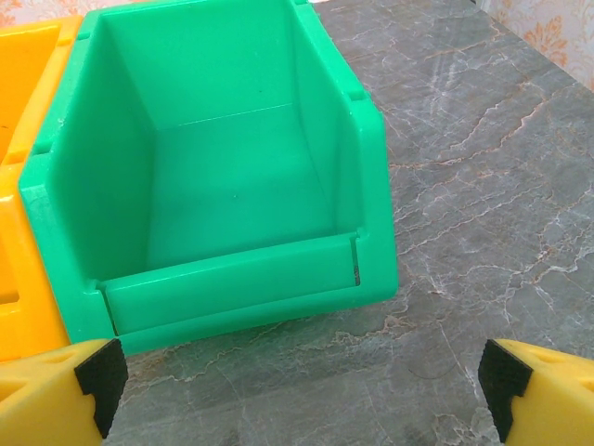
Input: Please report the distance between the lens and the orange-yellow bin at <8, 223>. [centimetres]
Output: 11.7 centimetres.
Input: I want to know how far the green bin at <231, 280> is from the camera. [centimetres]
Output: 13.1 centimetres.
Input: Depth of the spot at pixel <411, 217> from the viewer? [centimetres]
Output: 19.6 centimetres.
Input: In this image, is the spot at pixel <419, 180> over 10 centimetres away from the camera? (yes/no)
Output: Yes.
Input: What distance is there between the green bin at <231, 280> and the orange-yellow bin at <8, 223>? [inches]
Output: 2.9 inches.
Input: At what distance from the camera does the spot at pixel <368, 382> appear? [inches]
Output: 5.8 inches.
